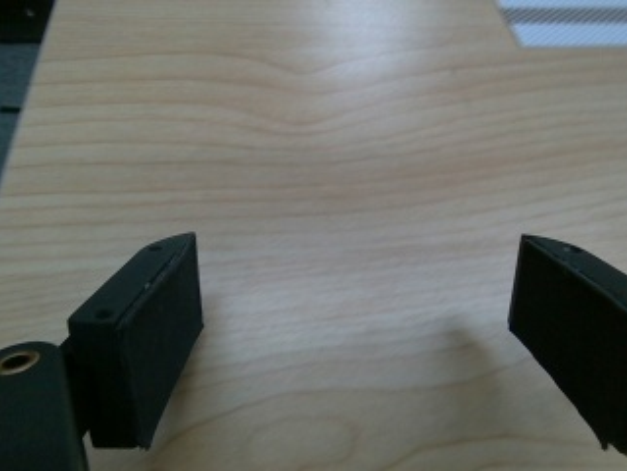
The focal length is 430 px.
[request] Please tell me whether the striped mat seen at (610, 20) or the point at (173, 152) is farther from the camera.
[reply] The striped mat seen at (610, 20).
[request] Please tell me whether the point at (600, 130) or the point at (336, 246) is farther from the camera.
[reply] The point at (600, 130).
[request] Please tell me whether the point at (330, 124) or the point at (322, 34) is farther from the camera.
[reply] The point at (322, 34).
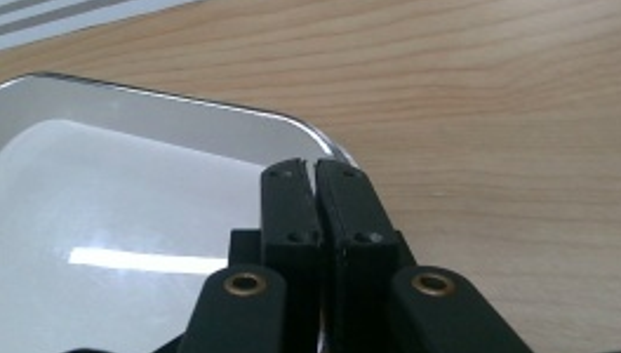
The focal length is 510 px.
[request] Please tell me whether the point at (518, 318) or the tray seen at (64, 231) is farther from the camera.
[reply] The tray seen at (64, 231).
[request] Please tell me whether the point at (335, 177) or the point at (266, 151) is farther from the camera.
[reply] The point at (266, 151).
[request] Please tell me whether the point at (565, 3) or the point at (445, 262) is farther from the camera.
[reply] The point at (565, 3).
